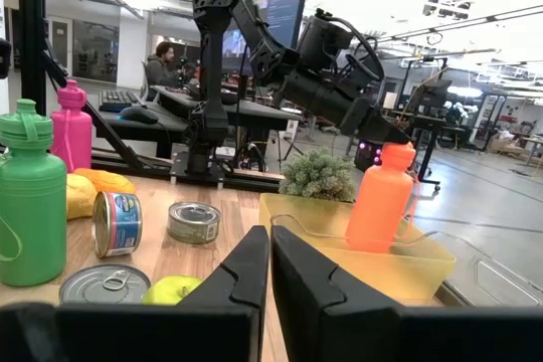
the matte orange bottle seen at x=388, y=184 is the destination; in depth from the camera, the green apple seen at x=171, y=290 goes farther
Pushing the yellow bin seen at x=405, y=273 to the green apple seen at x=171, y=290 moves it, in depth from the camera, closer
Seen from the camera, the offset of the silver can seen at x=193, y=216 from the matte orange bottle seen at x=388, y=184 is 30 centimeters left, 5 centimeters down and 3 centimeters forward.
